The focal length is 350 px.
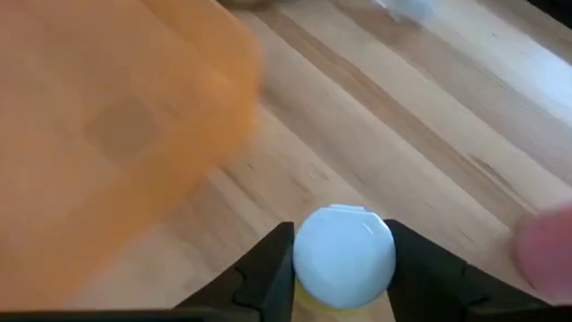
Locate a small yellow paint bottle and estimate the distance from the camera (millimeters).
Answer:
[343, 255], 86 millimeters

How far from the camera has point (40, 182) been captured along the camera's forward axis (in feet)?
0.718

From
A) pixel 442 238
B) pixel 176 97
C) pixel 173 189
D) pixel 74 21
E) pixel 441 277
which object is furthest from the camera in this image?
pixel 74 21

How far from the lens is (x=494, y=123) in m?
0.207

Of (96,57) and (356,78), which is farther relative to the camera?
(96,57)

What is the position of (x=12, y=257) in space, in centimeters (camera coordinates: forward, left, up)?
(20.4, 15.3, -5.4)

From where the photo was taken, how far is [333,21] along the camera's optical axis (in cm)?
24.3

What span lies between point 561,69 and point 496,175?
0.293ft

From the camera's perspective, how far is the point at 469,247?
18.3cm

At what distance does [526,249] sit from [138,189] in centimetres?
21.7

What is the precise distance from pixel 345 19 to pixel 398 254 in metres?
0.198

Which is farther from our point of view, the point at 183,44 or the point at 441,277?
the point at 183,44

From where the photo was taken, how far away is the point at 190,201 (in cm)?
20.7

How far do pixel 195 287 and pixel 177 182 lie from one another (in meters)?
0.061

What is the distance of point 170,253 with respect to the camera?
19.8 centimetres

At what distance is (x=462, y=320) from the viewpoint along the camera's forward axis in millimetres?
56

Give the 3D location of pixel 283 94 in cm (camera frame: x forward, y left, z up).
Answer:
(22.7, 0.1, 4.2)

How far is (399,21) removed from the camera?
23.8 centimetres
